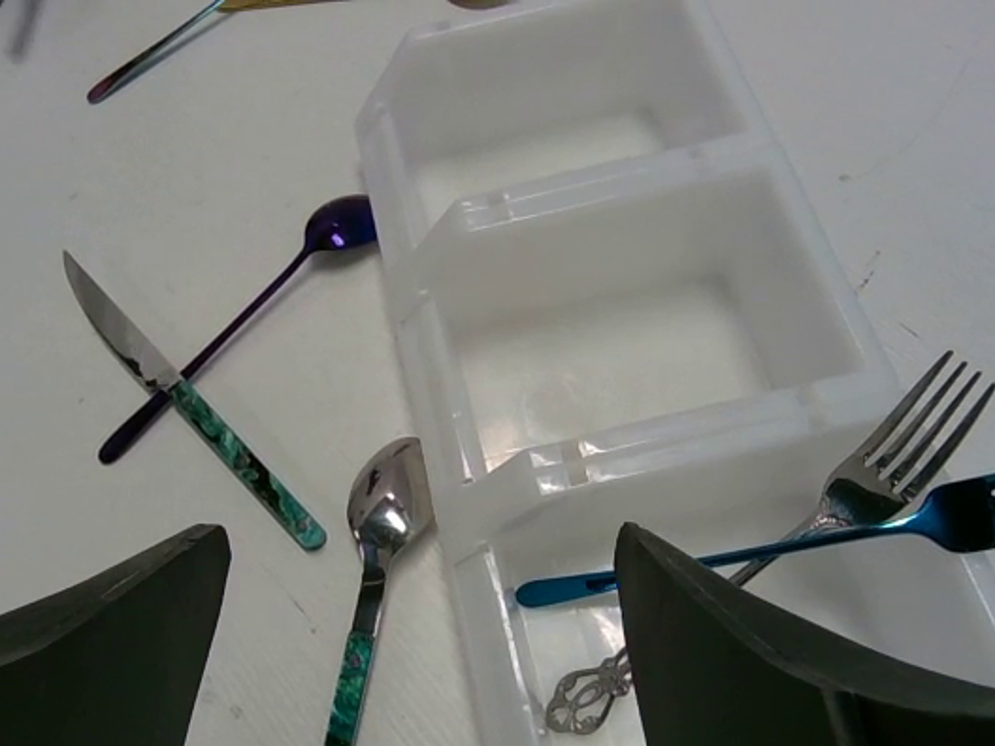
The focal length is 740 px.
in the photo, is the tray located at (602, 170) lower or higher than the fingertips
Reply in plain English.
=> In the photo, the tray located at (602, 170) appears higher than the fingertips.
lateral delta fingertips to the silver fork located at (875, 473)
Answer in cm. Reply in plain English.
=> The TCP must translate sideways to align with the silver fork located at (875, 473), by 15.6 centimeters to the right.
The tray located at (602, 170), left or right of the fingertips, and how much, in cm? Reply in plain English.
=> The TCP must translate sideways to align with the tray located at (602, 170), by 6.9 centimeters to the right.
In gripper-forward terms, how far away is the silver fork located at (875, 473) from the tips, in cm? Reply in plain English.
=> To be level with the silver fork located at (875, 473), the gripper must still advance 8.0 centimeters.
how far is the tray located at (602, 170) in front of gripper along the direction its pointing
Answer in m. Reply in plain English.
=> The fingertips would draw level with the tray located at (602, 170) after a forward move of 0.215 meters.
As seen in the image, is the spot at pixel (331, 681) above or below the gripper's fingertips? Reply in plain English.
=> In the image, the spot at pixel (331, 681) is below the gripper's fingertips.
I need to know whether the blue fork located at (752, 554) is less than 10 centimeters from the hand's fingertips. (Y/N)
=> N
